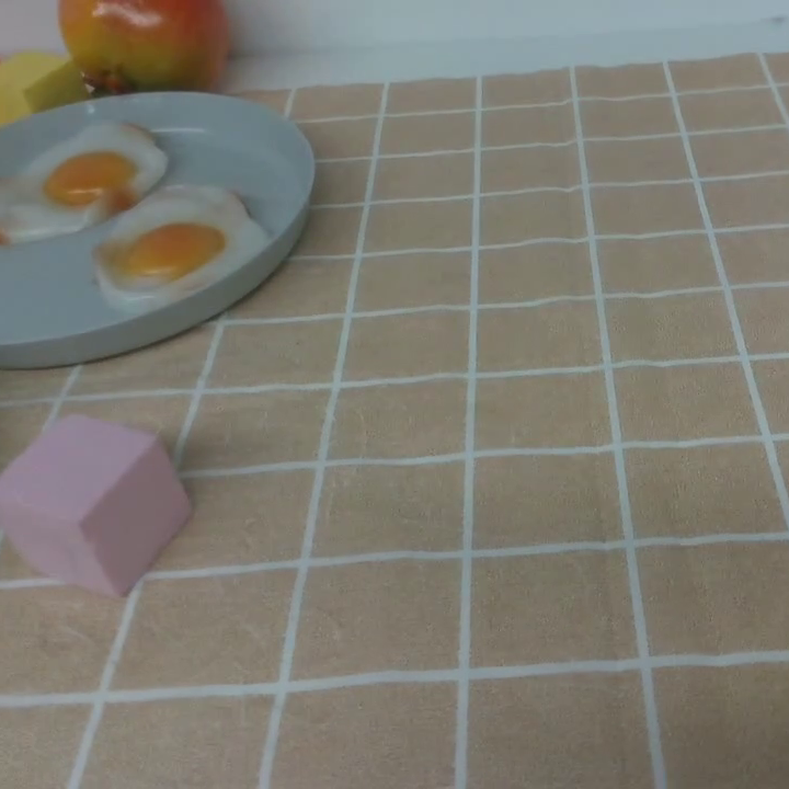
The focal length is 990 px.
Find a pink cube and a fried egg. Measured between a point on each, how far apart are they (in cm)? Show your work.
Pink cube: at (89, 500), depth ~ 26.7 cm
Fried egg: at (98, 171), depth ~ 44.5 cm
Offset across the image ~ 15.0 cm
Depth offset = 44.5 - 26.7 = 17.8 cm
Distance = sqrt(offset across the image**2 + depth offset**2) = sqrt(15.0**2 + 17.8**2) = 23.3 cm
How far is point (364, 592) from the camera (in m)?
0.281
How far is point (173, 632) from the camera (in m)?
0.275
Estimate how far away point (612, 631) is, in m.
0.266
